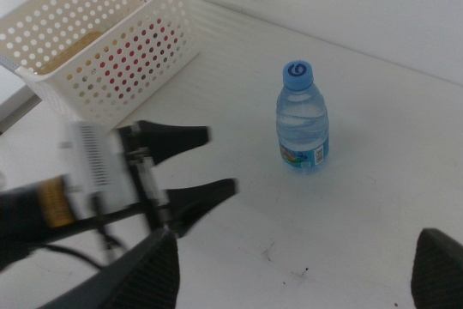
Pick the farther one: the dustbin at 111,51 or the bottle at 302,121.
dustbin
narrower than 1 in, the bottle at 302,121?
No.
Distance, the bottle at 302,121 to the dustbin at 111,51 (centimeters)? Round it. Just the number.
29
